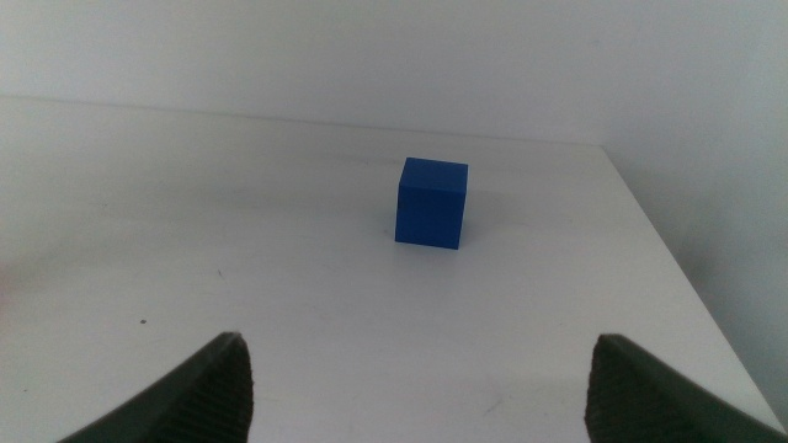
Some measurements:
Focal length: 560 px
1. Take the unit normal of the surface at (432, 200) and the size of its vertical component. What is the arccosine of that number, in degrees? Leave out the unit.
88
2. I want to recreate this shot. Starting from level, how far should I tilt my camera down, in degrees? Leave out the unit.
31
